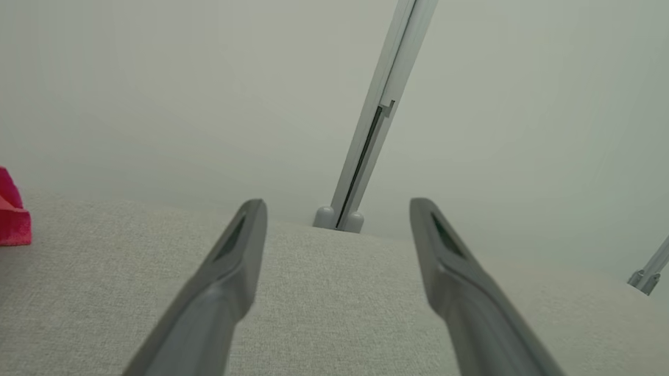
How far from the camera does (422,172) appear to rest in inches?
31.80

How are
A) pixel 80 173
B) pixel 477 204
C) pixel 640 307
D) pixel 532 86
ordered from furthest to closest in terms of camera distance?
pixel 477 204 > pixel 532 86 > pixel 80 173 > pixel 640 307

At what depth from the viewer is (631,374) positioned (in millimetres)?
381

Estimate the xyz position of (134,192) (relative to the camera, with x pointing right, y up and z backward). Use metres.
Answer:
(-0.389, -0.009, -0.708)

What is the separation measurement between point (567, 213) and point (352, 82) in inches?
27.16

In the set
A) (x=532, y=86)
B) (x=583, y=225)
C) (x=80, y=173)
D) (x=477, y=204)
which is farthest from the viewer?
(x=583, y=225)

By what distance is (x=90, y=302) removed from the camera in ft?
0.864

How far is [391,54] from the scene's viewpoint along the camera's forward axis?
0.686 metres

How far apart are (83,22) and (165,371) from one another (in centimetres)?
70.4

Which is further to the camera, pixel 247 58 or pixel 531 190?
pixel 531 190

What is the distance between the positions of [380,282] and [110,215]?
0.953 ft

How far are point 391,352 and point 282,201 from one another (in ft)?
1.695

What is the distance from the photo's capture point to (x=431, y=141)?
0.776m

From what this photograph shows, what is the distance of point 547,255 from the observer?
0.986 metres

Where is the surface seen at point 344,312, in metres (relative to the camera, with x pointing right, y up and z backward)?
(0.009, -0.113, -0.327)

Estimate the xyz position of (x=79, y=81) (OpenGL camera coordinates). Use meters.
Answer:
(-0.433, 0.181, -0.611)

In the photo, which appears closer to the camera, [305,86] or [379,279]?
[379,279]

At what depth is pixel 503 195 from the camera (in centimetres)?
87.2

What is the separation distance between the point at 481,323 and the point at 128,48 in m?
0.703

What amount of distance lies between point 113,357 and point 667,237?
1421 millimetres

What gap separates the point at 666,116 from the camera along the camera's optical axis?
850 millimetres

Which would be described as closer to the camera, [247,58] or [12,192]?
[12,192]

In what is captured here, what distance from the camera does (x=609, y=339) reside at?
436 mm
